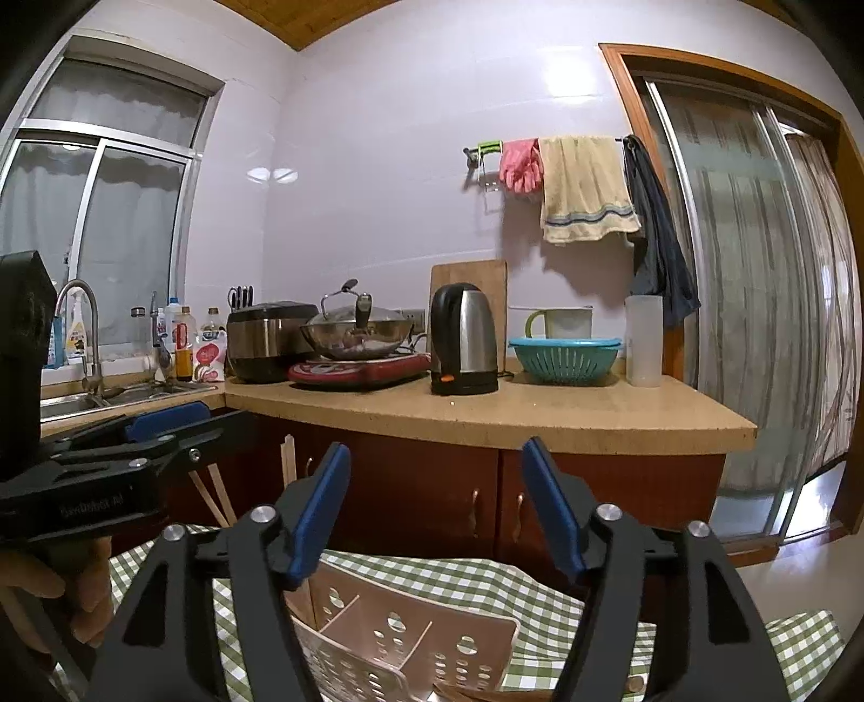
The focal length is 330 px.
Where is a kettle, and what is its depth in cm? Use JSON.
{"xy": [460, 315], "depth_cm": 65.4}
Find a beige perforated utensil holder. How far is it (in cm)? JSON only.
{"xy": [382, 644], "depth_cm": 20.7}
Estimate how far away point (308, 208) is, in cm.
131.0
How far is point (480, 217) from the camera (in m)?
1.020
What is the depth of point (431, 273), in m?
1.080
